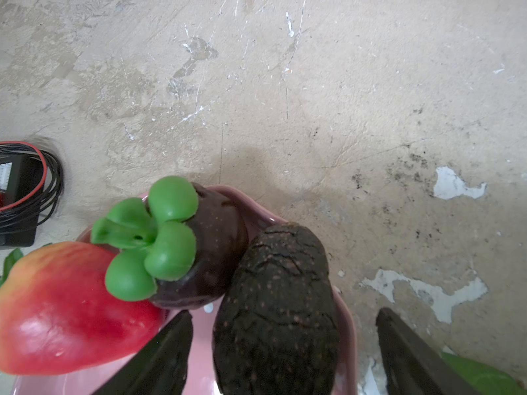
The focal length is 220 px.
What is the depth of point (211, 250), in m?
0.09
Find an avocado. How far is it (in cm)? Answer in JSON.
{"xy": [277, 308], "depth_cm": 7.9}
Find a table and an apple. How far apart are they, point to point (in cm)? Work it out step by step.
Table: at (344, 102), depth ~ 16.7 cm
Apple: at (60, 311), depth ~ 10.1 cm
Offset in the image plane ~ 18.8 cm
Depth offset = 16.7 - 10.1 = 6.6 cm
Total distance = sqrt(offset in the image plane**2 + depth offset**2) = sqrt(18.8**2 + 6.6**2) = 19.9 cm
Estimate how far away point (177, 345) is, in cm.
8.2
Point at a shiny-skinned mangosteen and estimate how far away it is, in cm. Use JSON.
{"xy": [212, 246], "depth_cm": 9.4}
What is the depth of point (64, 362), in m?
0.10
